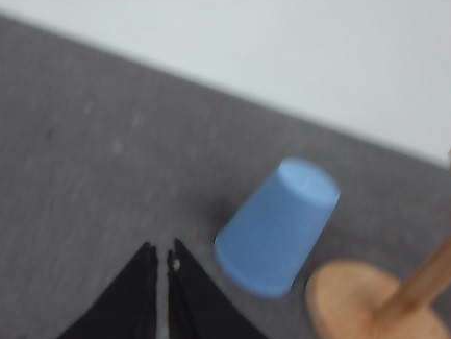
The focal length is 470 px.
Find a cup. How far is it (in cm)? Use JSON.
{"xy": [264, 247], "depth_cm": 42.2}
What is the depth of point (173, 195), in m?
0.52
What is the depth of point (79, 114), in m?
0.58
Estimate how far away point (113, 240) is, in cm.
43.1
